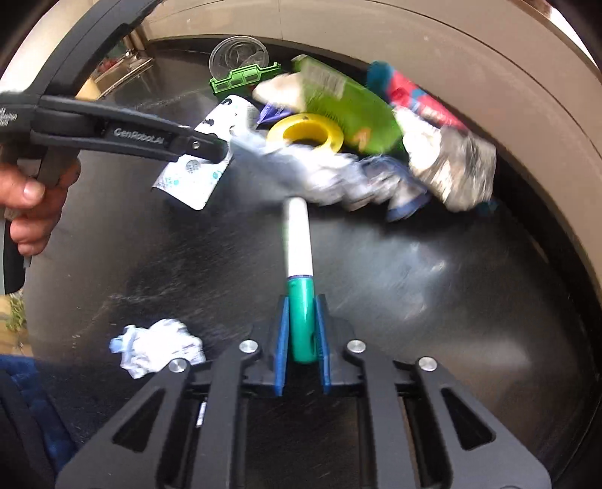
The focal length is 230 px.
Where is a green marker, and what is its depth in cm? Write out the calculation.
Location: (300, 267)
Edges: (288, 281), (312, 279)
Apparent size = √((312 - 288)² + (281 - 279)²) = 24 px
Actual size ≈ 1.3 cm
Distance = focal length × actual size / apparent size = 230 × 1.3 / 24 = 12.5 cm
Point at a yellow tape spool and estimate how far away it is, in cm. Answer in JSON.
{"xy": [320, 129], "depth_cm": 15.0}
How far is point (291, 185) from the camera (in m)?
0.138
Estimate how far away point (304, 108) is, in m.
0.156
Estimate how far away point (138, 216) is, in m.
0.160
